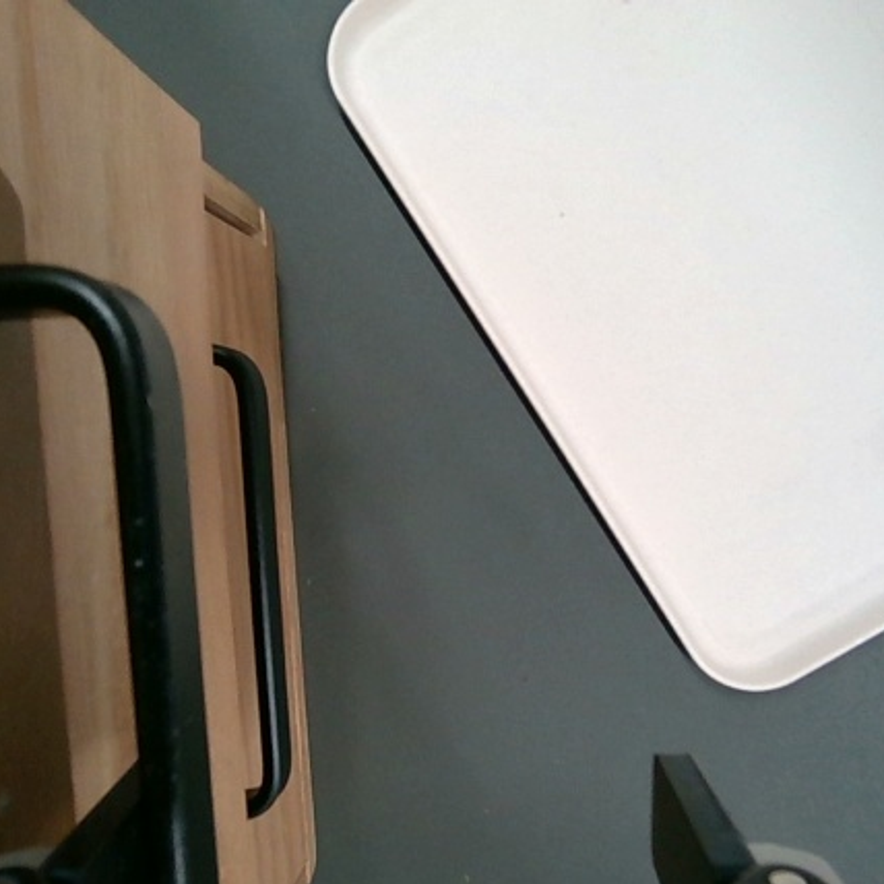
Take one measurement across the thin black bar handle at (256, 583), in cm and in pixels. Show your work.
Real size ≈ 15.7 cm
Edges: (239, 352), (273, 803)
Apparent size = sqrt((273 - 239)^2 + (803 - 352)^2) = 452 px
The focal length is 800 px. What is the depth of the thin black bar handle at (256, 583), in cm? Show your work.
Depth = focal length * real size / apparent size = 800 * 15.7 / 452 = 27.8 cm
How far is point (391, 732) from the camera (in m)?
0.410
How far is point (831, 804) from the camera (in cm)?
38.8
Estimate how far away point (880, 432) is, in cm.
36.8
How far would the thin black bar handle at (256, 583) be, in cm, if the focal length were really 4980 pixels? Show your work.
Depth = focal length * real size / apparent size = 4980 * 15.7 / 452 = 173.0 cm
